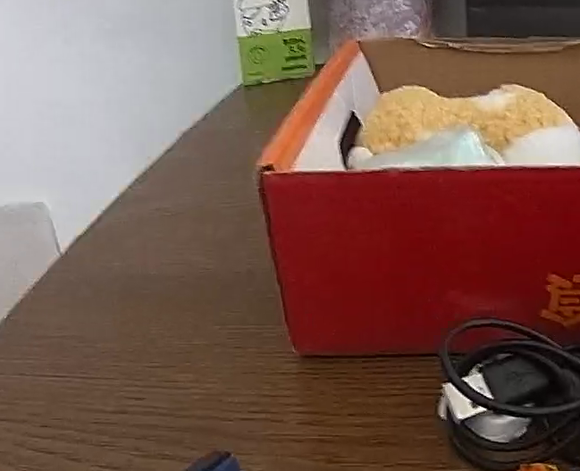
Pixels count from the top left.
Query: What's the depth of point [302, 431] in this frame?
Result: about 207 millimeters
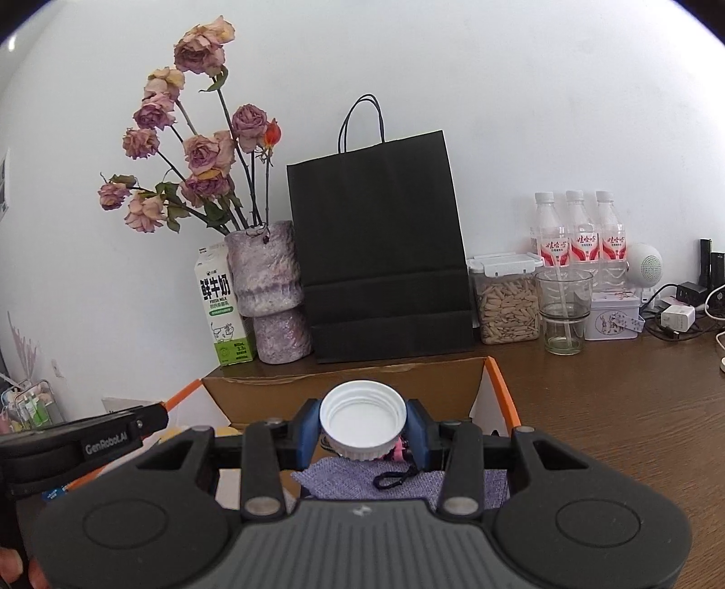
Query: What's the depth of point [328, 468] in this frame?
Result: about 230 millimeters
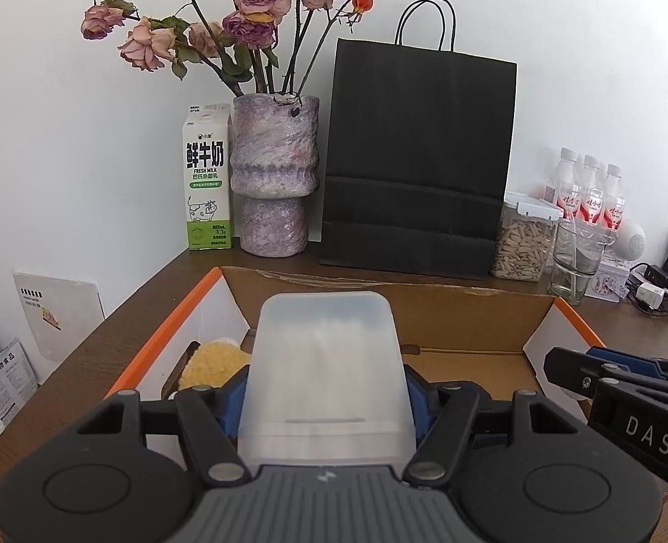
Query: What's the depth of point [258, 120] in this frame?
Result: about 425 millimeters
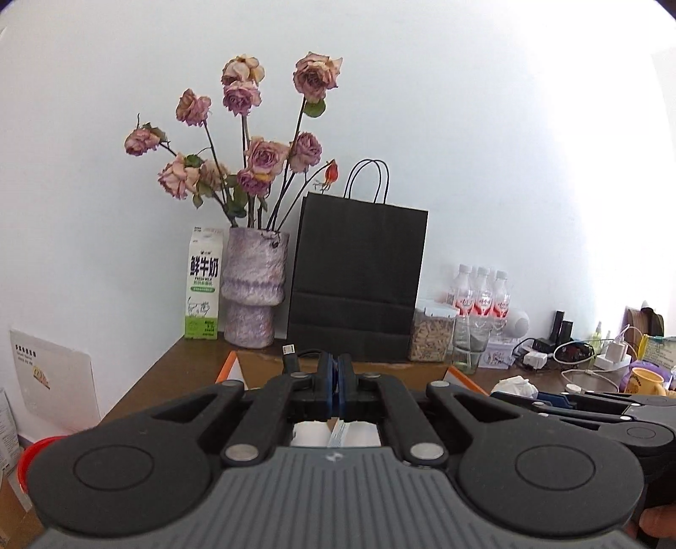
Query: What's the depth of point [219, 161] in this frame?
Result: about 667 millimeters
